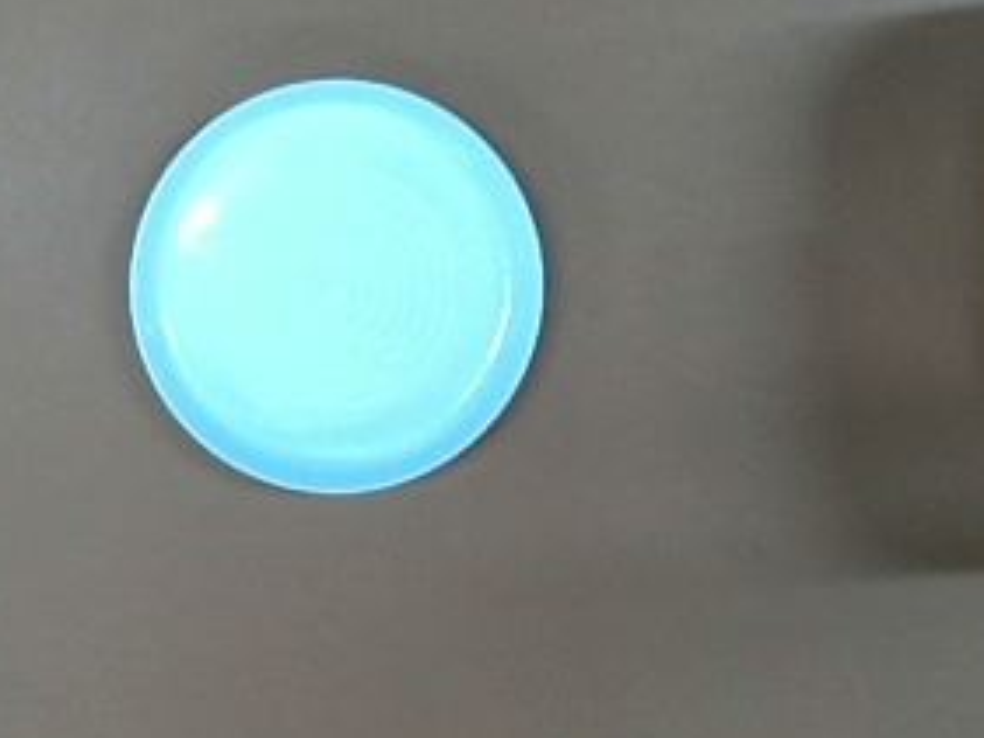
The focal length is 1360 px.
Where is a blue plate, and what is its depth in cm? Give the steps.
Pixel: (334, 278)
Edge pixels: (131, 286), (541, 286)
Size in the image = 541 - 131 = 410 px
Physical size ≈ 18.5 cm
Distance = focal length * physical size / size in the image = 1360 * 18.5 / 410 = 61.4 cm
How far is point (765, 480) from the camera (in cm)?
63.3
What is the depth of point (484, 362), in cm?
62.0
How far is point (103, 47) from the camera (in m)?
0.621
